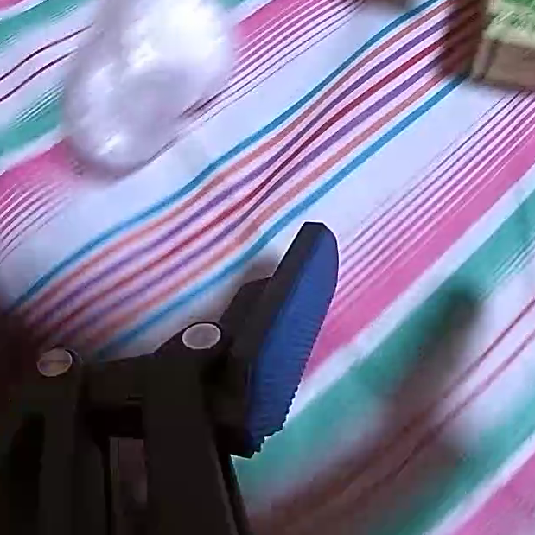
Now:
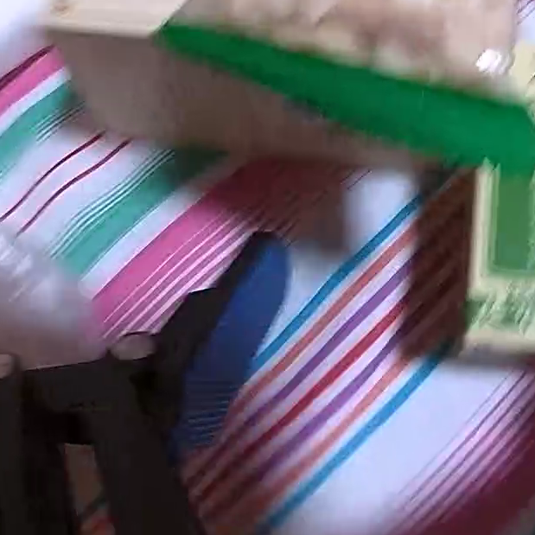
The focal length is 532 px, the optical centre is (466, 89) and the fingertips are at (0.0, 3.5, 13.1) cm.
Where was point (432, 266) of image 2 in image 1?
[461, 22]
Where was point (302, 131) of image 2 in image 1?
out of view
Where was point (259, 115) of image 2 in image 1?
out of view
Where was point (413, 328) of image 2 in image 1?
[449, 56]
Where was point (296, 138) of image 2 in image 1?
out of view
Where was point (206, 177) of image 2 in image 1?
out of view
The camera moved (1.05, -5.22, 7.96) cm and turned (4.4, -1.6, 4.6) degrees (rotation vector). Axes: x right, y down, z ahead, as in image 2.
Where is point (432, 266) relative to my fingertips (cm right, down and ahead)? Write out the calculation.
In image 1: (461, 22)
Lens distortion: small
Without the rotation = (461, 22) rotated by (-4.4, 1.6, -4.6) degrees = (472, 63)
Parallax in y = 63 − 266 = -203 px
Pixels from centre = 63 − 89 = -26 px
Depth = (focal length × move down − pixels from centre × move ahead) ÷ parallax = (532 × (-5.22) − (-26) × 7.96) ÷ (-203) = (-2777.04 − (-206.96)) ÷ (-203) = -2570.08 ÷ (-203) = 12.7 cm
Right of the camera ≈ -0.8 cm
Down from the camera ≈ 4.4 cm
Offset = (right, down, depth) − fingertips = (-0.8, 4.4, 12.7) − (0.0, 3.5, 13.1) = (-0.8, 0.9, -0.4) cm
Would the fingertips close on that exact spot? yes
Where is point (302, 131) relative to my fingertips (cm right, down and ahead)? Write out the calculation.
In image 1: out of view, so can't triangulate
Depth by eye ≈ 12.4 cm
Right of the camera = (x − centre x) × depth ÷ focal length = (302 − 466) × 12.4 ÷ 532 = -3.8 cm
Down from the camera = (y − centre y) × depth ÷ focal length = (131 − 89) × 12.4 ÷ 532 = 1.0 cm
Offset = (right, down, depth) − fingertips = (-3.8, 1.0, 12.4) − (0.0, 3.5, 13.1) = (-3.8, -2.5, -0.7) cm
Would the fingertips close on that exact spot? no
